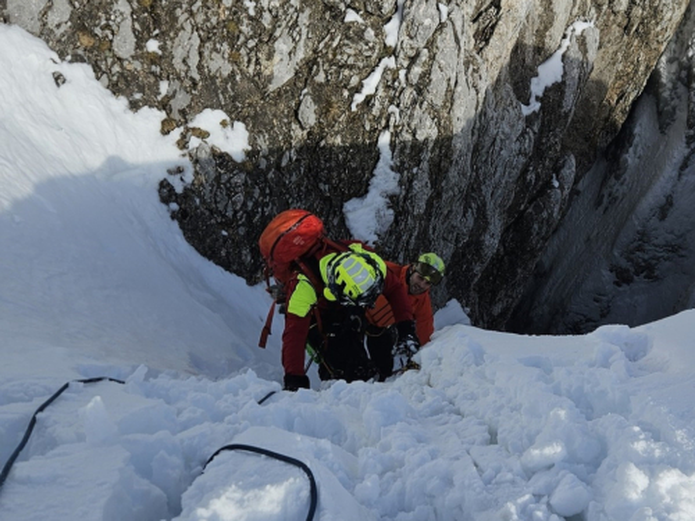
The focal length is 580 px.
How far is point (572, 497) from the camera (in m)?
2.400
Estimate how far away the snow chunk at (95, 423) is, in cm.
271.5
